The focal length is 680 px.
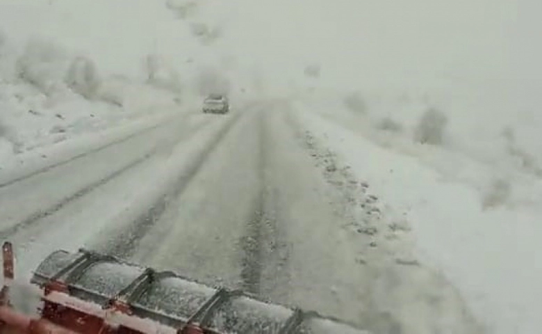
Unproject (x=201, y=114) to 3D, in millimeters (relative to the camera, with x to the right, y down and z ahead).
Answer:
(-3549, -2666, 34719)

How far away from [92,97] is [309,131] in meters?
14.6

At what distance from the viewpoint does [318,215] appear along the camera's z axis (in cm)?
1252

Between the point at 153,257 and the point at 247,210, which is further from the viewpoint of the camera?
the point at 247,210

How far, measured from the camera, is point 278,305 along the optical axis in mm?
4914

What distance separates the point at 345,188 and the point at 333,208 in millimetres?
1920

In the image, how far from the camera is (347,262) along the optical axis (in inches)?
391

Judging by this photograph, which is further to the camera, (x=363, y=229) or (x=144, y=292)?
(x=363, y=229)

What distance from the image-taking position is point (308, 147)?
68.8ft

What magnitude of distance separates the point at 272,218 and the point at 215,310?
749 cm

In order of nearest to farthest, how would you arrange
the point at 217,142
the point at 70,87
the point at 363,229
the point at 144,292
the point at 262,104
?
the point at 144,292 < the point at 363,229 < the point at 217,142 < the point at 70,87 < the point at 262,104

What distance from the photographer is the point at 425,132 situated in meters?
33.6

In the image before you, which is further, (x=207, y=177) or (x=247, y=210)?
(x=207, y=177)

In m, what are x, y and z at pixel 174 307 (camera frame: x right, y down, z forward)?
(-0.67, 0.97, 4.73)

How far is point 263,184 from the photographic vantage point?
15141 millimetres

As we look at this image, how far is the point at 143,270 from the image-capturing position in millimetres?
5176

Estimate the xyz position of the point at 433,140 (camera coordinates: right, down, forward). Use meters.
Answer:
(7.95, -1.27, 33.31)

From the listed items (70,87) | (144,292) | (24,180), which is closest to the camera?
(144,292)

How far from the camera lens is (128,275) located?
5121 mm

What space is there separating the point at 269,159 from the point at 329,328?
13.9 m

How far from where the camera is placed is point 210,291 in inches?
194

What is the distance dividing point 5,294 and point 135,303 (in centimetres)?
110

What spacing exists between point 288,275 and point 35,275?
4.63 metres
